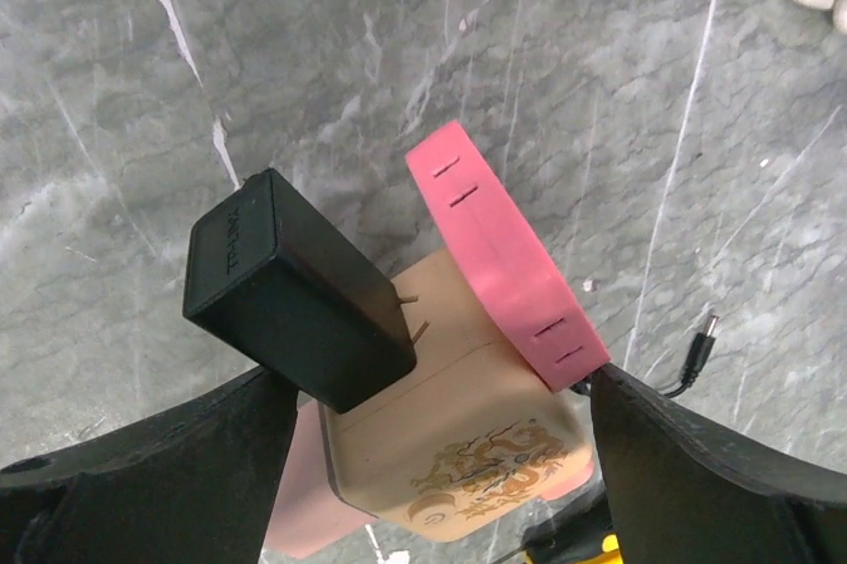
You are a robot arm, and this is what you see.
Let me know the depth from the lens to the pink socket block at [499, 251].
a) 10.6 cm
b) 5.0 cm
a
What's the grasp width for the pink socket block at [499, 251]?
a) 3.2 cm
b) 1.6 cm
b
